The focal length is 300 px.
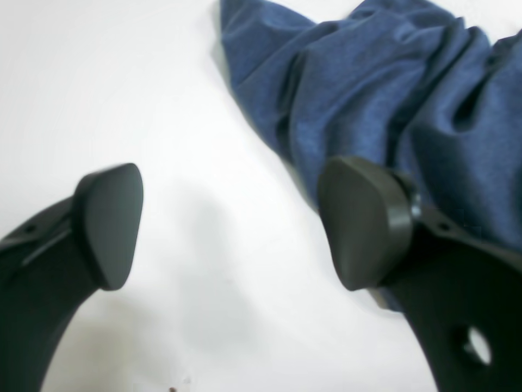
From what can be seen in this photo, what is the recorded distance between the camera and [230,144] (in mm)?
262

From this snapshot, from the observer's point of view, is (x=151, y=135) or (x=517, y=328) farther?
(x=151, y=135)

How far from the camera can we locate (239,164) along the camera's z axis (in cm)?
25.3

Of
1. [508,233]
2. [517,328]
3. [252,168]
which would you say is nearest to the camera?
[517,328]

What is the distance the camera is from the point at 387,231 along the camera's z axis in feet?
0.233

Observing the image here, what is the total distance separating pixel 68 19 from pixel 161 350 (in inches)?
16.06

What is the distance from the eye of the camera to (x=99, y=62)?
319 mm

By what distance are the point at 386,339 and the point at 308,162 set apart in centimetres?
13.0

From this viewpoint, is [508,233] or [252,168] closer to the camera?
[508,233]

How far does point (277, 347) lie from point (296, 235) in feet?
0.253

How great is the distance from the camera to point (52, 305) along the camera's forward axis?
0.220ft

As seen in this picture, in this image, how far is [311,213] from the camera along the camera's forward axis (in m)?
0.231

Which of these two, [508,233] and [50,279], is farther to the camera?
[508,233]

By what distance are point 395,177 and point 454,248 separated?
0.022 m

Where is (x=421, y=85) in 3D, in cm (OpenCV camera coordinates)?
(11.7, -8.1, 22.4)

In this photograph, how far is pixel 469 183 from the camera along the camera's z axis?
0.185 metres

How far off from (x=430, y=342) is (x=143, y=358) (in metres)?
0.179

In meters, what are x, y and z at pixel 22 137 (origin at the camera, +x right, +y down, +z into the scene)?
(-0.234, -0.058, 0.274)

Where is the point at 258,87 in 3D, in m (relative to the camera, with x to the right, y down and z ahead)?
(-0.003, -0.095, 0.263)

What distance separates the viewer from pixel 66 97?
0.975 feet

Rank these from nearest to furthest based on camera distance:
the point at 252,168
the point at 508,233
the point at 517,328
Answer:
1. the point at 517,328
2. the point at 508,233
3. the point at 252,168

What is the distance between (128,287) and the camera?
209 millimetres

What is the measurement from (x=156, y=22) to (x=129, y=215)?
34.0 cm
